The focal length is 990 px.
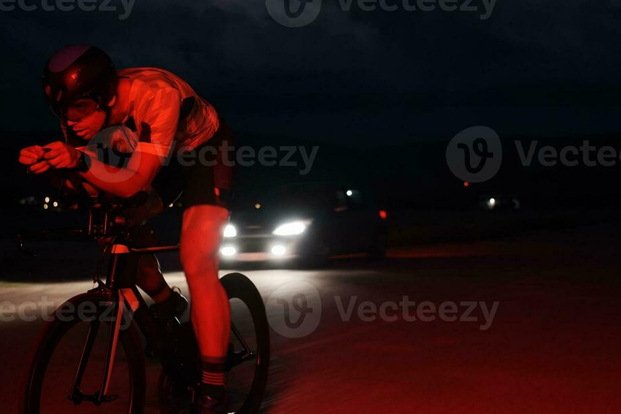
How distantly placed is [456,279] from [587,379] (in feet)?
28.1

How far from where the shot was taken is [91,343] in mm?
4463

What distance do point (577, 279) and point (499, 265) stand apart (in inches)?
115

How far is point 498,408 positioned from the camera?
6.62 meters

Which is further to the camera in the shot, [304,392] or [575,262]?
[575,262]

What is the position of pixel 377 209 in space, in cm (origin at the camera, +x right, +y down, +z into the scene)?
(144, 5, 2129)

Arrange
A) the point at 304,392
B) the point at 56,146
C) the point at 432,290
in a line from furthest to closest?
the point at 432,290 > the point at 304,392 > the point at 56,146

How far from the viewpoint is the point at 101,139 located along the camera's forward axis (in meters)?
4.64

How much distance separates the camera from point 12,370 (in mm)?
7928

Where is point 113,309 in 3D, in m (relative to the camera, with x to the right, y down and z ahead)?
(-0.90, 0.47, 4.58)

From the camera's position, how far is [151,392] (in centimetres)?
707

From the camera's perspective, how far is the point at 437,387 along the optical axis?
7361 millimetres

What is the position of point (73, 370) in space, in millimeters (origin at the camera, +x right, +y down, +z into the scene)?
(-1066, 738, 4517)

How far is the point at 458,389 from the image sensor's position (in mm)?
7278

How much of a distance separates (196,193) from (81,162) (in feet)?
3.23

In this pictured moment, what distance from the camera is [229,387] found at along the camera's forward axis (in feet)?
22.1

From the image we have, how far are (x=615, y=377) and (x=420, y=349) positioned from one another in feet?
6.59

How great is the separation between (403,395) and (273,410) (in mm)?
1086

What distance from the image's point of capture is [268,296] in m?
13.4

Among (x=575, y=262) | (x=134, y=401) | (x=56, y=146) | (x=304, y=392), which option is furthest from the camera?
(x=575, y=262)

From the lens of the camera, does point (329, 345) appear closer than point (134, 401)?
No

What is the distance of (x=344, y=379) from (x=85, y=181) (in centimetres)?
380
